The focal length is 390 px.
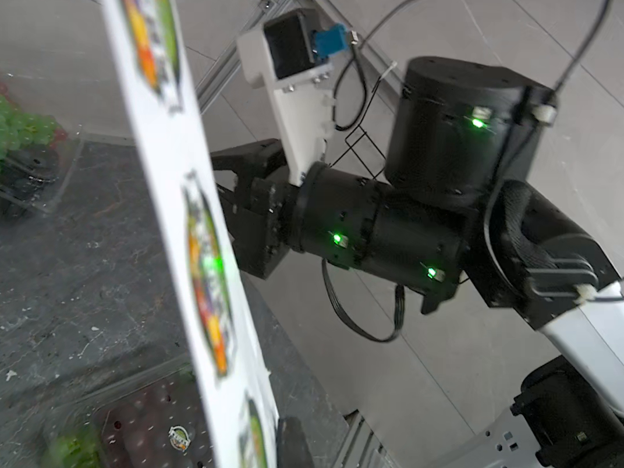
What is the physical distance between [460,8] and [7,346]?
84.5 cm

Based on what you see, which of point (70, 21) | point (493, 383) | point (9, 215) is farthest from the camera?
point (493, 383)

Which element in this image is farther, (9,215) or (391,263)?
(9,215)

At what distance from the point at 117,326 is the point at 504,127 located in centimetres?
50.6

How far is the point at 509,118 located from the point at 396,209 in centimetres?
7.3

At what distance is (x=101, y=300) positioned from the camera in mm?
518

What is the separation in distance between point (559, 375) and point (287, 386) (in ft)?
1.448

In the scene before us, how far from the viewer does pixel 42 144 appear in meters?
0.498

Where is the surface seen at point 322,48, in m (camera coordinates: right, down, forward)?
(0.005, -0.100, 0.223)

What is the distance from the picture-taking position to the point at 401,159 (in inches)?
8.71

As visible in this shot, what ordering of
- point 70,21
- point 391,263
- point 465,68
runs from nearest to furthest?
point 465,68
point 391,263
point 70,21

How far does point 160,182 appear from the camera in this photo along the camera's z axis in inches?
1.54

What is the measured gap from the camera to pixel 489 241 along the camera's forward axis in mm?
236

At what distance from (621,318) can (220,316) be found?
35.2 cm

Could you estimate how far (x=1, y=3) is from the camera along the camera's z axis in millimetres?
460

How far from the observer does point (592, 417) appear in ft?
1.254

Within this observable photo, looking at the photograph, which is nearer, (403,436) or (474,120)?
(474,120)

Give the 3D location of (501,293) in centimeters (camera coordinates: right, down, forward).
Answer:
(11.2, 3.3, 24.6)

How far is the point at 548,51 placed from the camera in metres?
0.692

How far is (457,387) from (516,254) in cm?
63.9

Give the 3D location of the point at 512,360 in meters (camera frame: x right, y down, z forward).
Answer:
(0.361, 0.215, 0.754)

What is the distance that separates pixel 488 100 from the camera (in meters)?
0.193

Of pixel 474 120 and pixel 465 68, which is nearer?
pixel 474 120
